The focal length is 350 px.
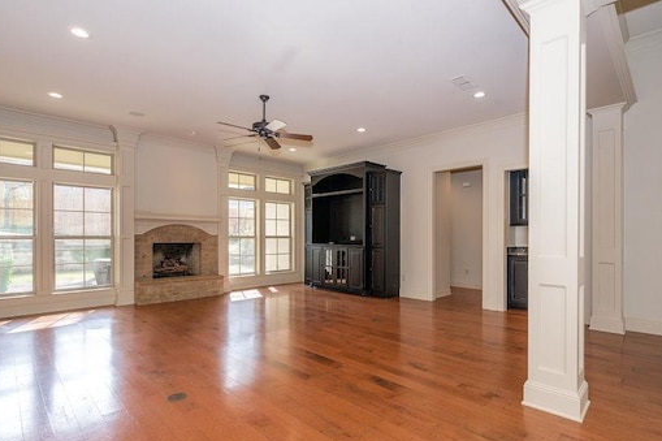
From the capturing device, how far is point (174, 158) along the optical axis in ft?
23.2

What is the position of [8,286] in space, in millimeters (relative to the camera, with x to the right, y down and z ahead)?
(-4889, 1021, 5444)

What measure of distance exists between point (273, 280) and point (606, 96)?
705cm

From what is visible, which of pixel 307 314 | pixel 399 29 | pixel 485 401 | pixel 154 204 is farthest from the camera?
pixel 154 204

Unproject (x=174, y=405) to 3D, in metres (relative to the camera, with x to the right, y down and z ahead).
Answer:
(-1.13, 1.35, 2.55)

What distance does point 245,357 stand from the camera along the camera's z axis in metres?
3.52

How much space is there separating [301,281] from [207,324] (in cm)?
439

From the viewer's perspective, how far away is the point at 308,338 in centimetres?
414

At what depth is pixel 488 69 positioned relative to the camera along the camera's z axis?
4.02 metres

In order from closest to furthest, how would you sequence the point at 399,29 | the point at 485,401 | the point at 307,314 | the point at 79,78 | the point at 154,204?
the point at 485,401
the point at 399,29
the point at 79,78
the point at 307,314
the point at 154,204

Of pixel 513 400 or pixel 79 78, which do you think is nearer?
pixel 513 400

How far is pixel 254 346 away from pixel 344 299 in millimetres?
2978

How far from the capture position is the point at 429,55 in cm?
371

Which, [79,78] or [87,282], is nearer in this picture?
[79,78]

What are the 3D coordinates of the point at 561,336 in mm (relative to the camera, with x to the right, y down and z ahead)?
(1560, 788, 2333)

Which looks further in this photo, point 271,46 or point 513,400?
point 271,46

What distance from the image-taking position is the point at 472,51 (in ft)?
11.9

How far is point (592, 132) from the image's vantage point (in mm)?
4621

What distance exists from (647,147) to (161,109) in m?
6.55

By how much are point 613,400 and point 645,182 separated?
3139mm

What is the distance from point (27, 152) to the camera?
5.72 metres

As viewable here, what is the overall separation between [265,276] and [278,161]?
111 inches

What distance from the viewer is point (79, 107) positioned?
210 inches
